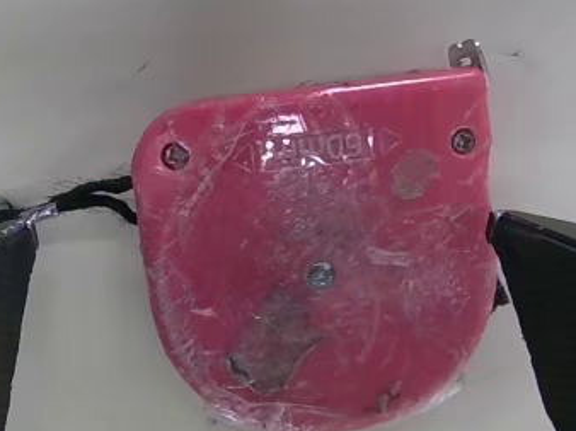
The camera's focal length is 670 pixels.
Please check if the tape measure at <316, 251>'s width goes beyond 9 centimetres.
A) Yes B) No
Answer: B)
